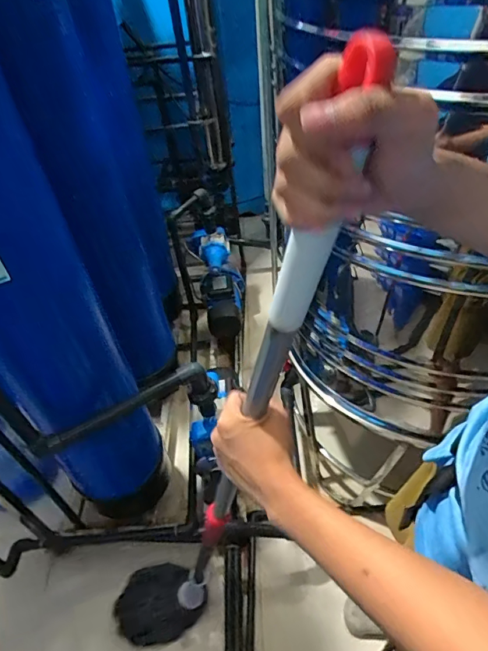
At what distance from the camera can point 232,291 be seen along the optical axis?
1564 millimetres

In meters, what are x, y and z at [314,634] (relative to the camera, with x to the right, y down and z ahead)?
(0.175, 0.764, 1.073)

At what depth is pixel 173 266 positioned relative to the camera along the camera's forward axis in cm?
195.6

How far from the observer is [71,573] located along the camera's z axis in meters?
1.234

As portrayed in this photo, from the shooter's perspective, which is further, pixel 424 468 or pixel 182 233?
pixel 182 233

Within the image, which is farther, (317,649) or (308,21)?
(317,649)

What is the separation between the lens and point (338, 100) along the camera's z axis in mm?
204

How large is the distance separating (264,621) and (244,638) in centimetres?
6.0

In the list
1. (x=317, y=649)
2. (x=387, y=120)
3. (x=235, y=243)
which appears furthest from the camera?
(x=235, y=243)

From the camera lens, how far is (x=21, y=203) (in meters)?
0.749

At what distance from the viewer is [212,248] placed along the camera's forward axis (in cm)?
161.7

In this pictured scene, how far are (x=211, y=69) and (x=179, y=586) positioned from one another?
1.665 m

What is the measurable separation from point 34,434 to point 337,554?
67.2 centimetres

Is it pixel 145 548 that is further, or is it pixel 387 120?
pixel 145 548

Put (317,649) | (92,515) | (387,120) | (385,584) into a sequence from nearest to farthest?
1. (387,120)
2. (385,584)
3. (317,649)
4. (92,515)

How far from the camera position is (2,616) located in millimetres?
1116

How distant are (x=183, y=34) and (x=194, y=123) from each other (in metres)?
0.344

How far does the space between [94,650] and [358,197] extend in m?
1.315

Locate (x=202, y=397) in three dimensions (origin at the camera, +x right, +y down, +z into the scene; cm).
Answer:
(-9.5, 16.4, 99.0)

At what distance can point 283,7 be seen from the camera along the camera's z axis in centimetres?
66.7

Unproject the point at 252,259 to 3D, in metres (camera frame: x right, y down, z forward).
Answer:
(0.042, -0.325, 2.141)

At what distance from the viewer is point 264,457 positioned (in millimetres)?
418

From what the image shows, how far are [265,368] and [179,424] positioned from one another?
1.175m
